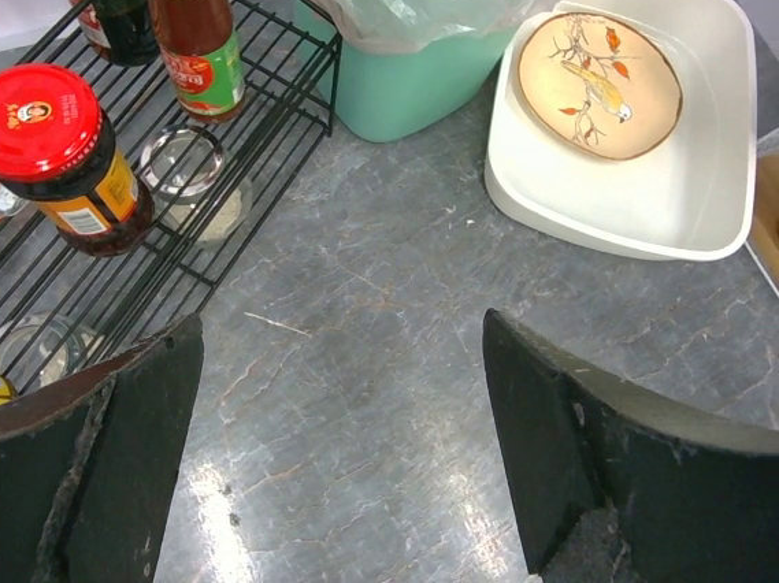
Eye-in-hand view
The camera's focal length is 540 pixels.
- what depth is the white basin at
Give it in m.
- The estimated depth of the white basin from the camera is 0.609 meters.
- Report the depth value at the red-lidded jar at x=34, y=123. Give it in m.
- Looking through the camera, the red-lidded jar at x=34, y=123 is about 0.265 meters away.
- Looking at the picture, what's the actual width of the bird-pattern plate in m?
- The bird-pattern plate has a width of 0.195 meters.
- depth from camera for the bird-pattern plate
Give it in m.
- From where the picture was taken, the bird-pattern plate is about 0.641 meters away.
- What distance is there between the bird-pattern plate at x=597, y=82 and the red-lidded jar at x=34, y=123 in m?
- The red-lidded jar at x=34, y=123 lies at a distance from the bird-pattern plate at x=597, y=82 of about 0.607 meters.
